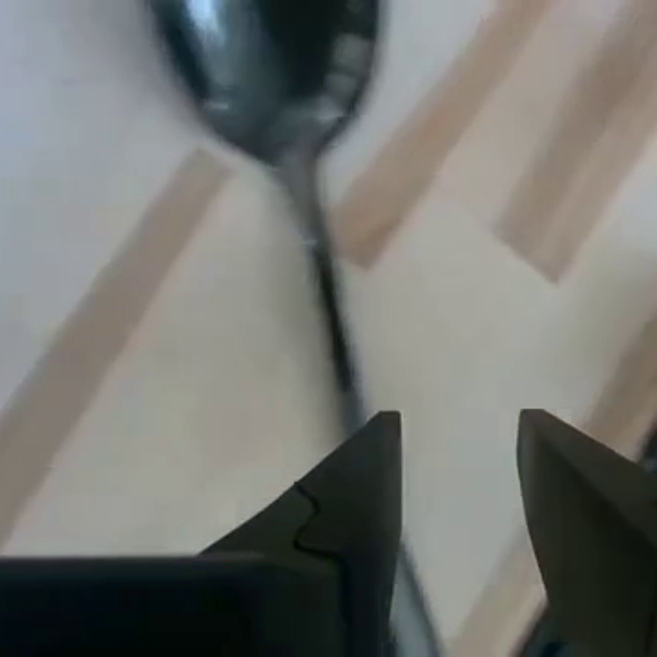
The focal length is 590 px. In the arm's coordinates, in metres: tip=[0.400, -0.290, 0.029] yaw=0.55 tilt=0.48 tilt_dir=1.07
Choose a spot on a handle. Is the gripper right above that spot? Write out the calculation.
Handle: at (338, 347)
Where the gripper would land: (401, 401)
Gap right in the image ≈ -0.015 m
Gap up in the image ≈ 0.014 m
Image right, in the arm's axes = (cos(yaw), sin(yaw)) = (cos(0.55), sin(0.55)) = (0.853, 0.523)
Image up, in the arm's axes = (-sin(yaw), cos(yaw)) = (-0.523, 0.853)
Move = gap right × image right + gap up × image up = -0.015 × (0.853, 0.523) + 0.014 × (-0.523, 0.853) = (-0.020, 0.004) m
Goal = tip + move = (0.400, -0.290) + (-0.020, 0.004) = (0.380, -0.286) m
Distance to move = √((-0.020)² + 0.004²) = 0.02040 m
Lined up (within 0.02 m)? 0.02040 ≥ 0.02, so no
